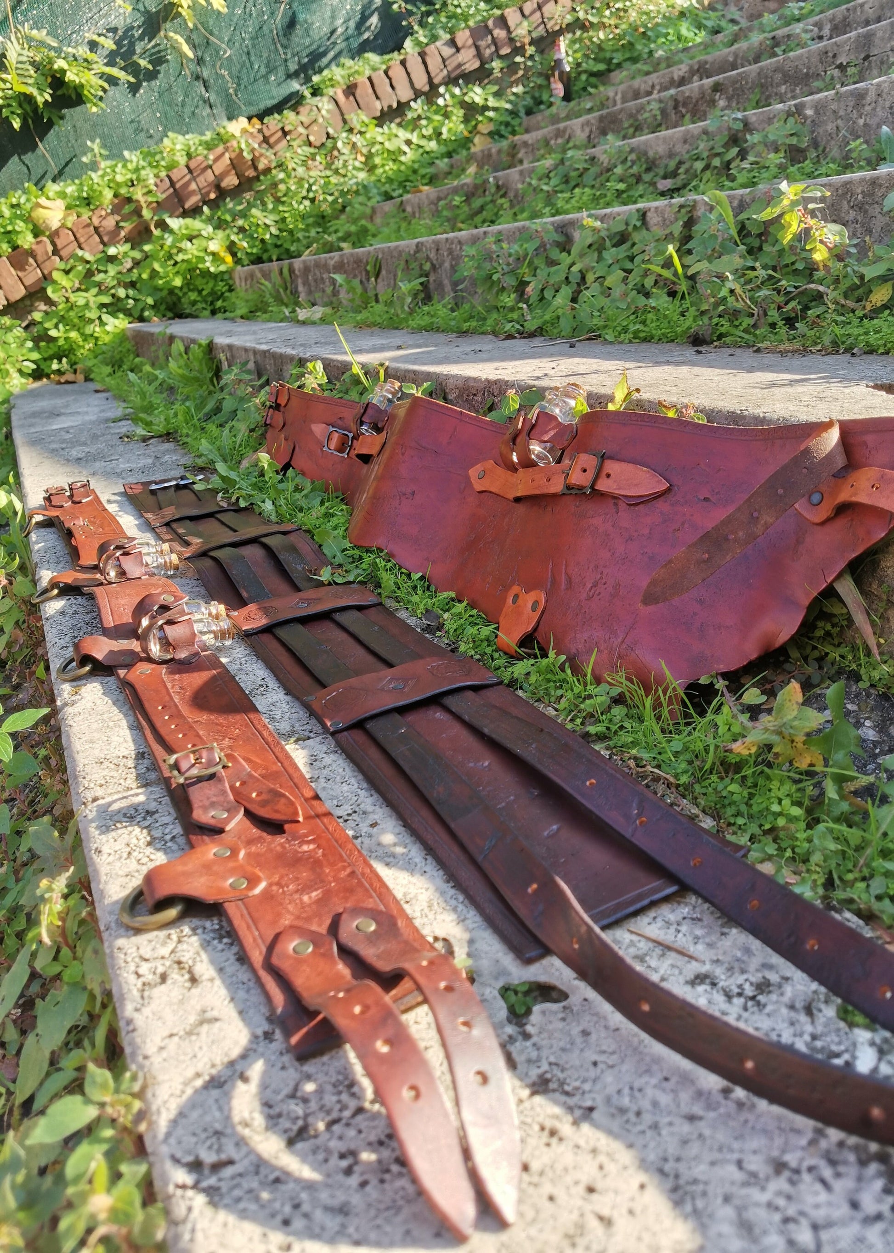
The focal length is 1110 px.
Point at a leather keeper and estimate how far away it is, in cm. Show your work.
Pixel: (395, 689)
Edges: (310, 709), (483, 667)
Size in pixels = sqrt((483 - 310)^2 + (709 - 667)^2) = 178 px
Real size: about 11.6 cm
Distance from the camera = focal length * real size / size in pixels = 1110 * 11.6 / 178 = 72.3 cm
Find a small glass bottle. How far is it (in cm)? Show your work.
Pixel: (559, 410)
Edges: (538, 464), (572, 384)
Size in pixels = sqrt((572 - 538)^2 + (464 - 384)^2) = 87 px
Real size: about 6.5 cm
Distance from the camera = focal length * real size / size in pixels = 1110 * 6.5 / 87 = 82.9 cm
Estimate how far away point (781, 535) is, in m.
0.642
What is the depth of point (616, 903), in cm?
53.7
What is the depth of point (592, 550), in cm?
74.0
